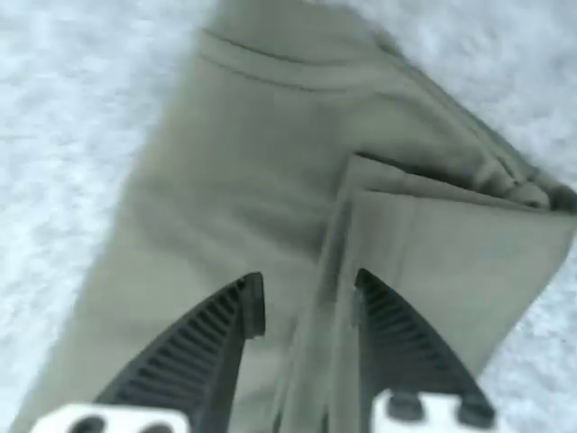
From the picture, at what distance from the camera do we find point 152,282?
175 millimetres

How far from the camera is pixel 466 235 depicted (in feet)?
0.420

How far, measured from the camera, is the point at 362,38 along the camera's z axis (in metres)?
0.148

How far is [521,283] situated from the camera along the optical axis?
129 mm

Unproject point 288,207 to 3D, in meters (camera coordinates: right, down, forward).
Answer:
(0.000, -0.004, 0.154)

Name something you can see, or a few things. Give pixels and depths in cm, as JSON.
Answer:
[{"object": "olive shirt", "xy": [253, 180], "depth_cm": 15.8}]

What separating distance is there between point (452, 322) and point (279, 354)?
0.068 meters

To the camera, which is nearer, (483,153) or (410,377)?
(410,377)

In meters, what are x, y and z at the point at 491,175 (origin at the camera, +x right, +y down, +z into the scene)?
(0.067, -0.014, 0.133)

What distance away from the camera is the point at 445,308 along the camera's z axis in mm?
135

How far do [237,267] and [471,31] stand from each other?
0.124 meters

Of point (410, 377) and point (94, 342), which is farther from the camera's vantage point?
point (94, 342)

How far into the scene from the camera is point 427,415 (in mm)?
73

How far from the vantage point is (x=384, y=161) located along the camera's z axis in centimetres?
14.1

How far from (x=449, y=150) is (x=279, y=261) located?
0.074 meters

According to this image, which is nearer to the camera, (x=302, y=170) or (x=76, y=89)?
(x=302, y=170)

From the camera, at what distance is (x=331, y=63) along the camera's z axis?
0.144 meters

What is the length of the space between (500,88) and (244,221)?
105mm
